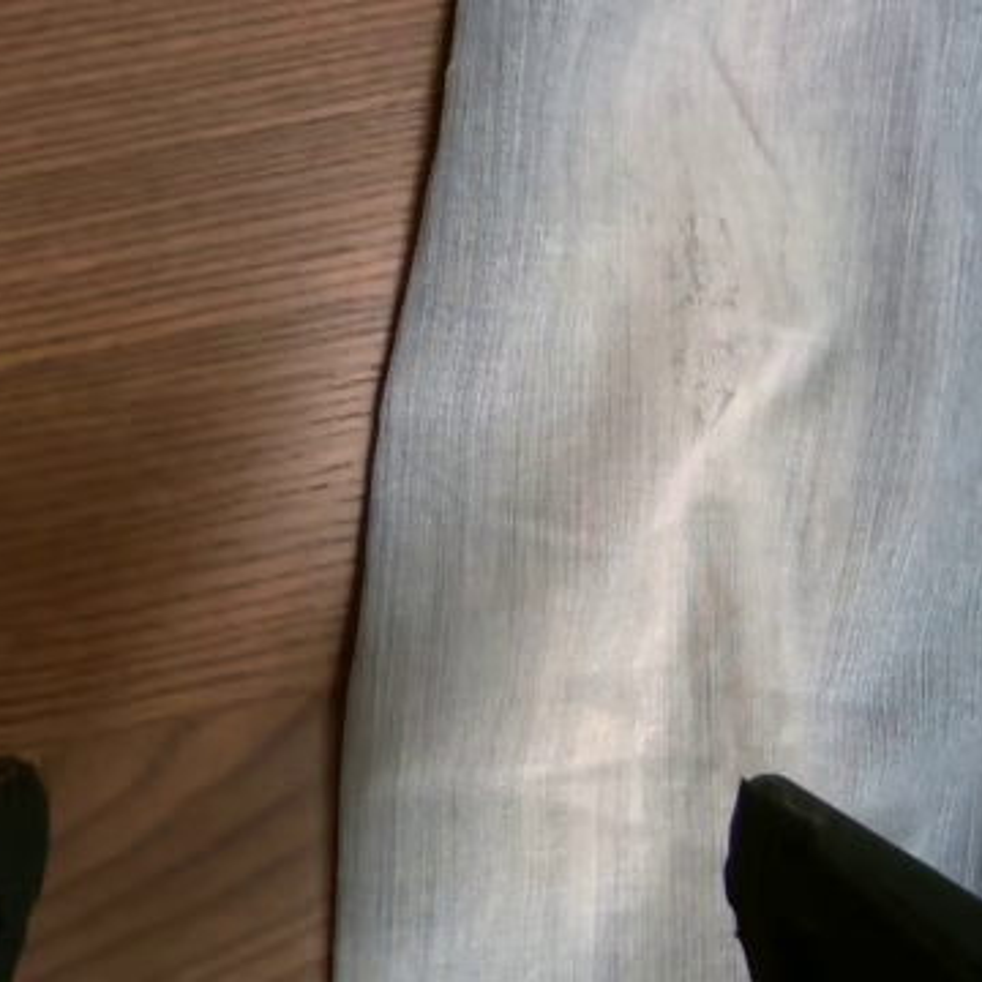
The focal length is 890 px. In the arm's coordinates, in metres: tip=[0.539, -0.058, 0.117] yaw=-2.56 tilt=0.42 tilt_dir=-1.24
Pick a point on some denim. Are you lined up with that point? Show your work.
Denim: at (819, 445)
Where the gripper would land: (339, 608)
Error right in the picture ≈ 0.122 m
Error up in the picture ≈ 0.040 m
Picture right, in the arm's axes = (cos(yaw), sin(yaw)) = (cos(-2.56), sin(-2.56)) = (-0.836, -0.549)
Picture up, in the arm's axes = (-sin(yaw), cos(yaw)) = (0.549, -0.836)
Move = error right × picture right + error up × picture up = 0.122 × (-0.836, -0.549) + 0.040 × (0.549, -0.836) = (-0.080, -0.100) m
Goal = tip + move = (0.539, -0.058) + (-0.080, -0.100) = (0.459, -0.158) m
Distance to move = √((-0.080)² + (-0.100)²) = 0.128 m
Lined up (within 0.02 m)? 0.128 ≥ 0.02, so no
